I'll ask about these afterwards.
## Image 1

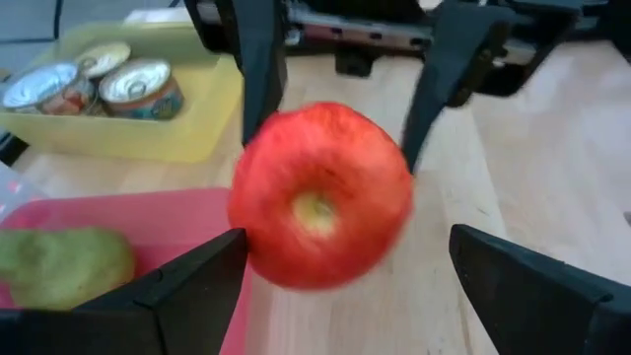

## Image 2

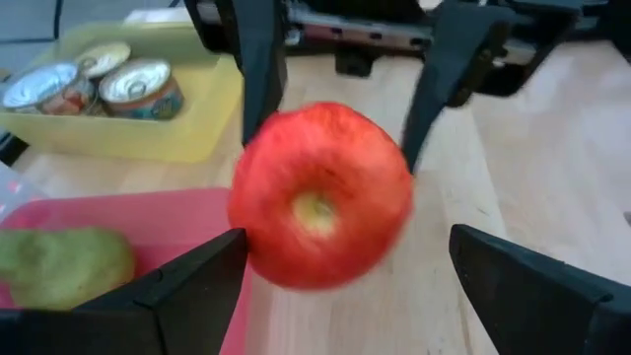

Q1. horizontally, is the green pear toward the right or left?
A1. left

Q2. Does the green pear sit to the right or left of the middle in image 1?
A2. left

